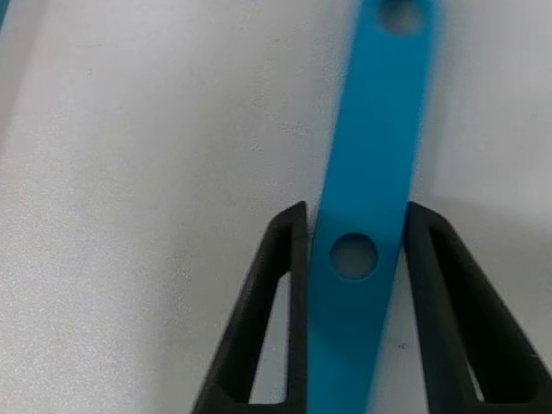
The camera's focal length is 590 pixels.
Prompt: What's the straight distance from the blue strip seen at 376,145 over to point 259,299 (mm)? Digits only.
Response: 40

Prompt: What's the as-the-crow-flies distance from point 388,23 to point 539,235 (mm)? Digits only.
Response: 57

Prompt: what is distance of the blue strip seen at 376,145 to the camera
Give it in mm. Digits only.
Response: 120

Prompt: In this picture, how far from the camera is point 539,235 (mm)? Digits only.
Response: 128

